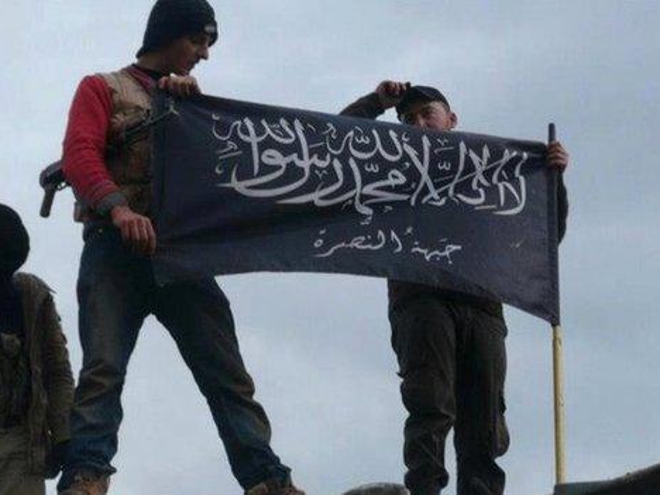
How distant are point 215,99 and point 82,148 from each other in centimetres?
106

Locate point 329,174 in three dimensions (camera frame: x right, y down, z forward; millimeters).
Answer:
(-3, -333, 10329)

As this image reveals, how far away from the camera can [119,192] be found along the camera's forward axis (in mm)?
9256

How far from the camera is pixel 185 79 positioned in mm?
9760

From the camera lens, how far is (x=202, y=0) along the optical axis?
382 inches

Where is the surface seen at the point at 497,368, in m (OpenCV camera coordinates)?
(0.73, 0.53, 9.87)

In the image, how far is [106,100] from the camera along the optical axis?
374 inches

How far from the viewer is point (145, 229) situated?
29.9 ft

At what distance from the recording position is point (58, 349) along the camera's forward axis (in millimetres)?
9346

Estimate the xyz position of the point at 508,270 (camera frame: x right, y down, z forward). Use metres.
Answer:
(0.82, 0.10, 10.41)

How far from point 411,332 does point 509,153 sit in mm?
1384

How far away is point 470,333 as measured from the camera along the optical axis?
989 centimetres

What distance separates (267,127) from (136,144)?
35.3 inches

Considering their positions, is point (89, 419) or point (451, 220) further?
point (451, 220)

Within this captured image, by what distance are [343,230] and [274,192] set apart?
0.36 metres

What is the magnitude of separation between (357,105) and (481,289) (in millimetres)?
1136

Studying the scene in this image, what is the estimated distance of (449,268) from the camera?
10.2m

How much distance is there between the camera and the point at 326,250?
33.3 ft

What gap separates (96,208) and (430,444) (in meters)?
1.72
